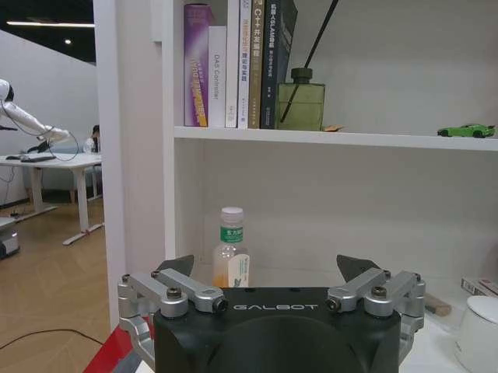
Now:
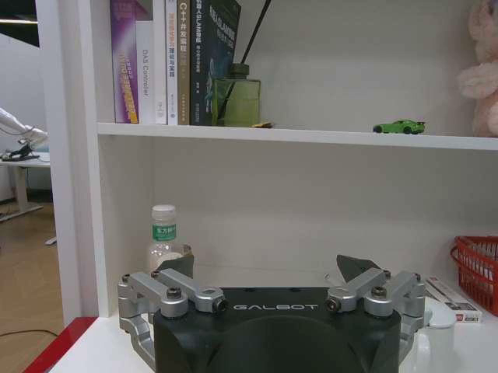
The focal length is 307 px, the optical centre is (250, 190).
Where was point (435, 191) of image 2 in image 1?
[486, 194]
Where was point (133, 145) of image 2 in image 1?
[193, 148]
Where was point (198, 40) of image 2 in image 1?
[271, 45]
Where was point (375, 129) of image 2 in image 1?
[440, 132]
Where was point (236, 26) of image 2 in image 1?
[293, 31]
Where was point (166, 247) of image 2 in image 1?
[234, 249]
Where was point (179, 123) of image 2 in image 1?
[249, 126]
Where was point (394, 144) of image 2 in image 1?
[469, 148]
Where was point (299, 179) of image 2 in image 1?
[350, 182]
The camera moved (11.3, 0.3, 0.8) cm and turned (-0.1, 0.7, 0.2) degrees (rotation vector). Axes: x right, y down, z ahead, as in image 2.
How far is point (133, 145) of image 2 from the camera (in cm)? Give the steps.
Same point in image 1: (193, 148)
Lens distortion: small
With the camera's turn undone = (193, 148) rotated by (0.1, -0.7, -0.2) degrees = (189, 148)
Disparity in x = 189 - 133 = 56 px
Pixels from centre = 189 - 250 = -61 px
Depth = (focal length * move right - pixels from centre * move ahead) / disparity = (307 * 11.3 - (-61) * 0.8) / 56 = (3469.1 - (-48.8)) / 56 = 3517.9 / 56 = 62.8 cm
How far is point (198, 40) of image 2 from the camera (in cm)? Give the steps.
Same point in image 1: (271, 45)
Lens distortion: small
With the camera's turn undone = (271, 45) rotated by (0.1, -0.7, -0.2) degrees = (267, 44)
Disparity in x = 267 - 198 = 69 px
Pixels from centre = 267 - 250 = 17 px
Depth = (focal length * move right - pixels from centre * move ahead) / disparity = (307 * 11.3 - 17 * 0.8) / 69 = (3469.1 - 13.6) / 69 = 3455.5 / 69 = 50.1 cm
